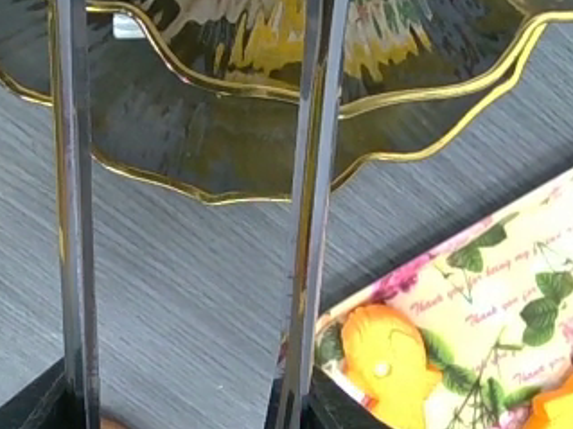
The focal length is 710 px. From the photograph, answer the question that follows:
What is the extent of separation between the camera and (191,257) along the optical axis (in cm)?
30.2

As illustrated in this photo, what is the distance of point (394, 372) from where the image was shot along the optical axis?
301mm

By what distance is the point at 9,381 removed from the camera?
0.29 metres

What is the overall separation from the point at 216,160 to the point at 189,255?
49 mm

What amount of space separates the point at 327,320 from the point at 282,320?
0.83 inches

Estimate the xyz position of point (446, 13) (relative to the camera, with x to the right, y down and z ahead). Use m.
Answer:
(0.038, -0.048, 0.181)

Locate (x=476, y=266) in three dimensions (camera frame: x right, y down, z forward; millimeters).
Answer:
(84, 24, 323)

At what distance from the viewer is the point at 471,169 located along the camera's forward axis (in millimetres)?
325

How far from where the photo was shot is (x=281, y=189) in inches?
10.69

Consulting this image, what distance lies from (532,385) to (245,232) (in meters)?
0.15

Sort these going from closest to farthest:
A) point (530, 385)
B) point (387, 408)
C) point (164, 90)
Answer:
point (164, 90) → point (387, 408) → point (530, 385)

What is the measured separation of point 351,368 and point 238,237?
7.5 centimetres

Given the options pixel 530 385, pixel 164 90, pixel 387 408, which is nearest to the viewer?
pixel 164 90

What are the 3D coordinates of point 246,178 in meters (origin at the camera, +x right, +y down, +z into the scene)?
(-0.016, -0.013, 0.272)

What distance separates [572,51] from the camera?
332mm

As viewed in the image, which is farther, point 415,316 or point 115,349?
point 415,316

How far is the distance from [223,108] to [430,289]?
4.78 inches

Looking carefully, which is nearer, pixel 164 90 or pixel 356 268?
pixel 164 90

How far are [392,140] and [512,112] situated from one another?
0.246 ft

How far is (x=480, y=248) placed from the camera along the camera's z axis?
0.32 metres

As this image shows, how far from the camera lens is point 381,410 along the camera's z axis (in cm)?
30.7

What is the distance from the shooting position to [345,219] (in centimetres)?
31.4
